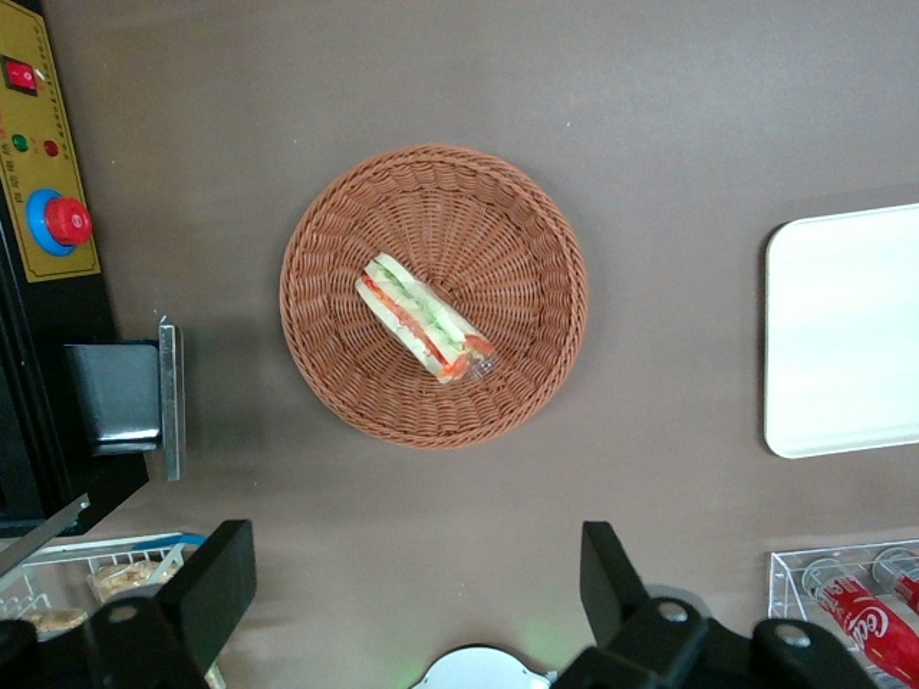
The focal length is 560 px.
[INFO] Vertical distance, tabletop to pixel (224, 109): 0 mm
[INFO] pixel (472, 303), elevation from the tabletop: 18 mm
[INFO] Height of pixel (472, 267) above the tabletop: 18 mm
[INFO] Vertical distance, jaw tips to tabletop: 434 mm
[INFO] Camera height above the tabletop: 578 mm
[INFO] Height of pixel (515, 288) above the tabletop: 16 mm
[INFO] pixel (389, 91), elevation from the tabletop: 0 mm
